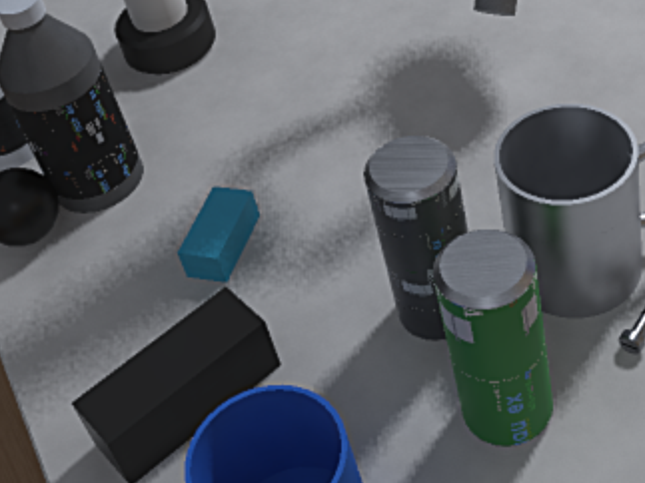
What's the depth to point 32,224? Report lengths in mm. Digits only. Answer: 865
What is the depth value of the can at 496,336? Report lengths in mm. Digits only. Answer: 627
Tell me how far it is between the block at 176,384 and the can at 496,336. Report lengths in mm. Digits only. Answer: 204
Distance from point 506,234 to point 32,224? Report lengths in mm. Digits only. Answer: 377
